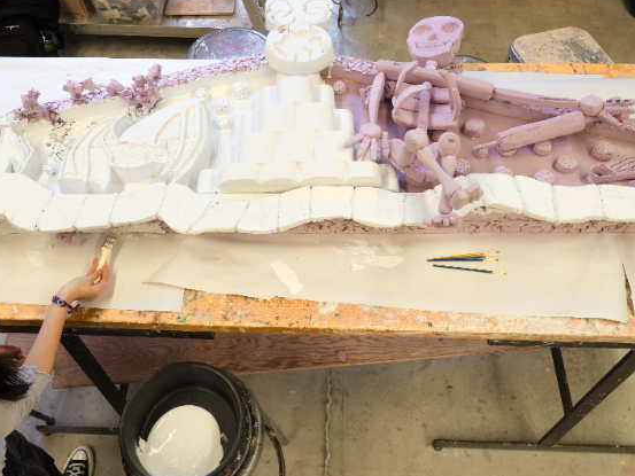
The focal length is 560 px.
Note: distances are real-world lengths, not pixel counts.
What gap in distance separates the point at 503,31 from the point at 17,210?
415cm

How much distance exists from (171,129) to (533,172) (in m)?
1.38

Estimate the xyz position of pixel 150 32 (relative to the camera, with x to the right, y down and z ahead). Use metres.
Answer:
(-1.26, -1.54, 4.27)

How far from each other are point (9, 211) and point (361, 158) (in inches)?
47.7

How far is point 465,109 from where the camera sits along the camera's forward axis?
2296mm

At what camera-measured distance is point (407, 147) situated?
188cm

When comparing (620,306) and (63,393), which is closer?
(620,306)

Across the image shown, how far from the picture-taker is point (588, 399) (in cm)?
231

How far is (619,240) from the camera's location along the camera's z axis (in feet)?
6.91

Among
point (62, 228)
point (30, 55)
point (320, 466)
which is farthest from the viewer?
point (30, 55)

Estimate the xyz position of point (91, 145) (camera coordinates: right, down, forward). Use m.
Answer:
(-0.86, -0.35, 2.13)

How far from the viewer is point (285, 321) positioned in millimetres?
1886

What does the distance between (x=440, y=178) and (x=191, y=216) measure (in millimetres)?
832

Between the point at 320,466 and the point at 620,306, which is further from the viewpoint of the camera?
the point at 320,466

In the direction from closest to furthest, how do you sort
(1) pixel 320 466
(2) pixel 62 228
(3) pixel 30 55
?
(2) pixel 62 228, (1) pixel 320 466, (3) pixel 30 55

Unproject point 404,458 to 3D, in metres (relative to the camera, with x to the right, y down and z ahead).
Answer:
(0.42, 1.07, 2.68)

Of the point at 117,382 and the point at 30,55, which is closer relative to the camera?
the point at 117,382

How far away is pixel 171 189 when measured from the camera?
192 cm

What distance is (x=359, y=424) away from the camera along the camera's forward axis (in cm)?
278

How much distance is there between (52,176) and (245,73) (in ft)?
2.84

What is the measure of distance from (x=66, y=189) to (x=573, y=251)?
1.87m

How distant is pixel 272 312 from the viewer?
6.26 feet

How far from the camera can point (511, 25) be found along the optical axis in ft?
15.8
